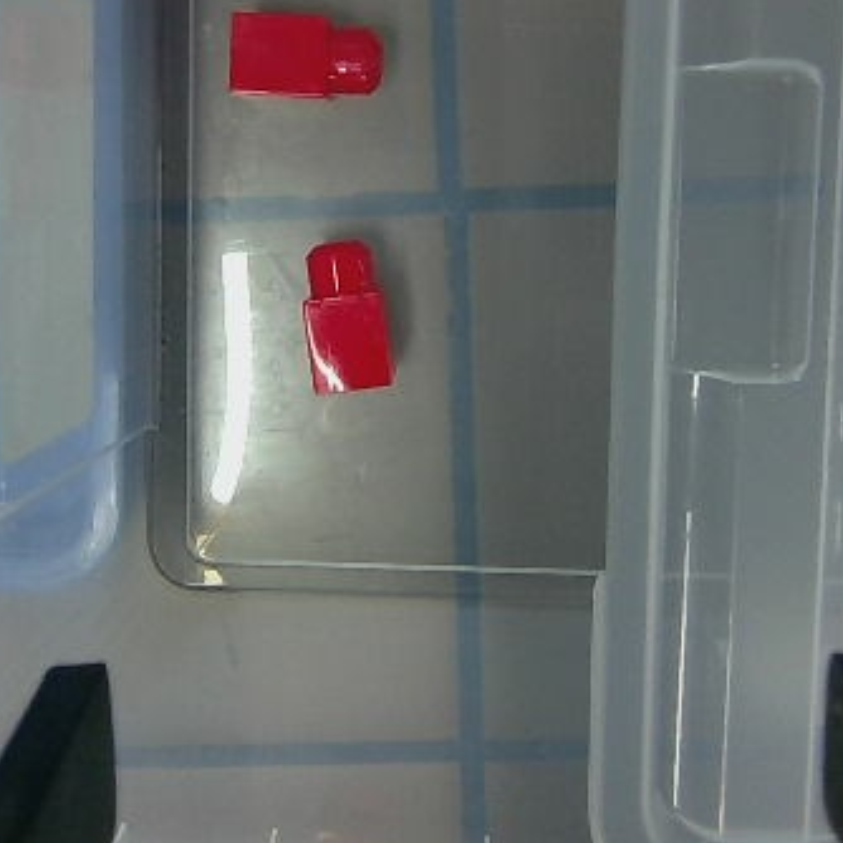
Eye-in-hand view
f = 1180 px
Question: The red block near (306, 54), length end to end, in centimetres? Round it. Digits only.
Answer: 6

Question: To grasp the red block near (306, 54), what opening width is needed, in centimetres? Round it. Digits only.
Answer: 3

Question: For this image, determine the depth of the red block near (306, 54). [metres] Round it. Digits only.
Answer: 0.44

